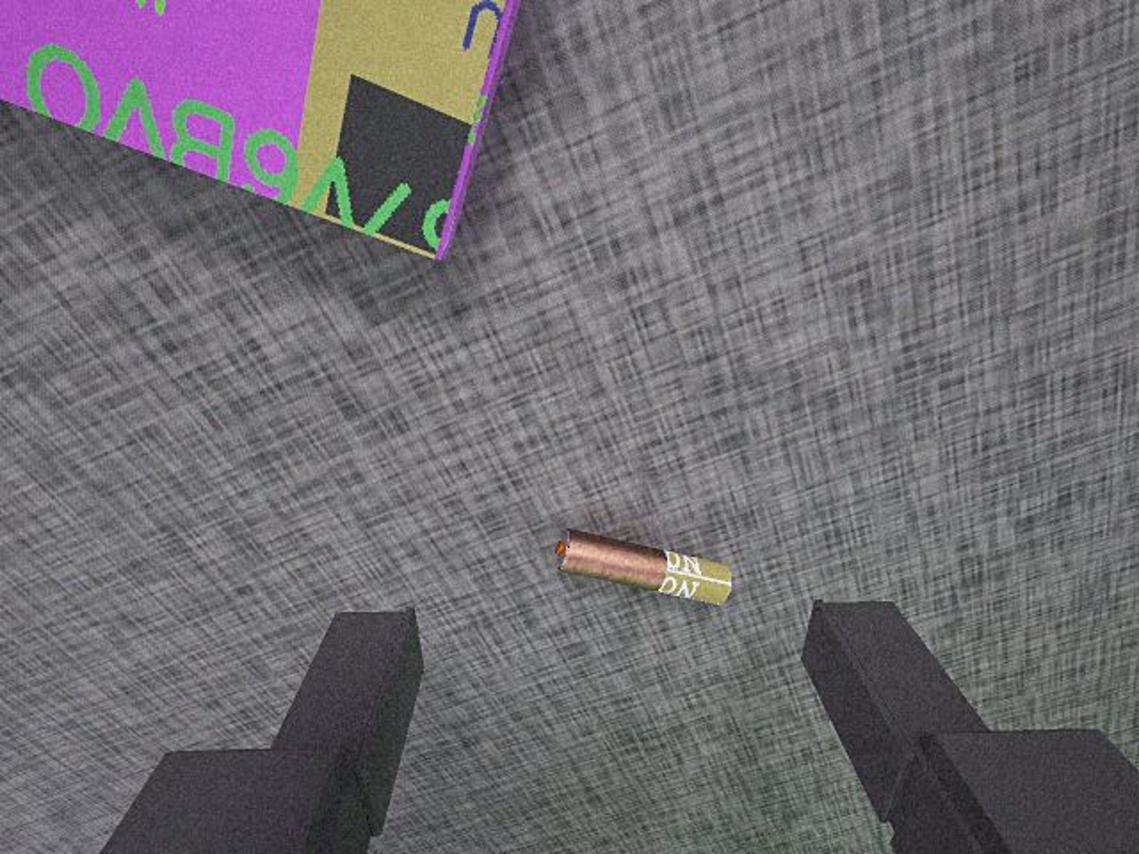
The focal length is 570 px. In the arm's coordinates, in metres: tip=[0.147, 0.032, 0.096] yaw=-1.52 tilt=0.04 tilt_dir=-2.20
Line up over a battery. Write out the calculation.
Battery: at (643, 566)
Going straight down, the gripper lands at: (596, 519)
Offset right in the image ≈ 0.011 m
Offset up in the image ≈ -0.008 m
Image right, in the arm's axes = (cos(yaw), sin(yaw)) = (cos(-1.52), sin(-1.52)) = (0.051, -0.999)
Image up, in the arm's axes = (-sin(yaw), cos(yaw)) = (0.999, 0.051)
Move = offset right × image right + offset up × image up = 0.011 × (0.051, -0.999) + (-0.008) × (0.999, 0.051) = (-0.007, -0.011) m
Target = tip + move = (0.147, 0.032) + (-0.007, -0.011) = (0.140, 0.021) m
Distance to move = √((-0.007)² + (-0.011)²) = 0.013 m
Lined up before moving (within 0.02 m)? 0.013 < 0.02, so yes
